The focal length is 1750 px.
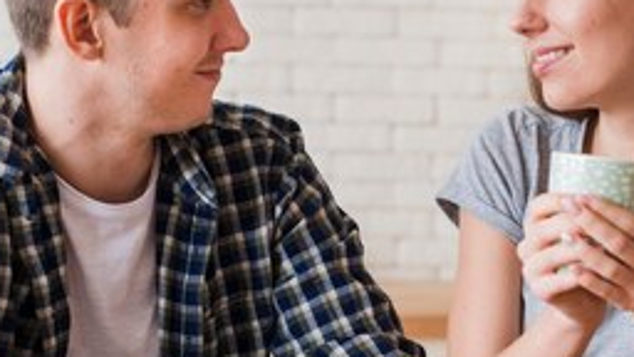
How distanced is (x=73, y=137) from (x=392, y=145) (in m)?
1.95

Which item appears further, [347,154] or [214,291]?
[347,154]

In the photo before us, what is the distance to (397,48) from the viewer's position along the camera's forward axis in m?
4.07

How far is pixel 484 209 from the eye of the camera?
2.29 metres

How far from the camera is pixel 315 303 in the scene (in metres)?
2.29

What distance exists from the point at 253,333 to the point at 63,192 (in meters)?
0.32

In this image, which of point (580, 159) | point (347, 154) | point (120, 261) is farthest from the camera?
point (347, 154)

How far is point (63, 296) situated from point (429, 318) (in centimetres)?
153

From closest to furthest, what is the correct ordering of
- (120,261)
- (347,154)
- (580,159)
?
(580,159) → (120,261) → (347,154)

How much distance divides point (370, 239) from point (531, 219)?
2.30m

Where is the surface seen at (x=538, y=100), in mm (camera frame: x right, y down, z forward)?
(310, -109, 2451)

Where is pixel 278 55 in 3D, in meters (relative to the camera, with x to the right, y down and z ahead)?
(-0.09, -0.28, 4.03)

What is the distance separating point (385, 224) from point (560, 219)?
2.34 m

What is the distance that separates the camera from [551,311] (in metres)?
2.00

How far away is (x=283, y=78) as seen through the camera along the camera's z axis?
404cm

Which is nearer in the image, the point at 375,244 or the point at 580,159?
the point at 580,159

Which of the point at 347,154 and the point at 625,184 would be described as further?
the point at 347,154

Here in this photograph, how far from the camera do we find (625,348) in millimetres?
2225

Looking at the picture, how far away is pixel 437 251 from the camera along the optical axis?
4.11m

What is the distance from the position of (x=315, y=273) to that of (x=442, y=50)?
1.85 metres

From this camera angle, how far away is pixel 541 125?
240cm

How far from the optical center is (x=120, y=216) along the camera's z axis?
7.30ft

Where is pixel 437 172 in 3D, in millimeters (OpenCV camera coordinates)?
(281, -15, 4100)
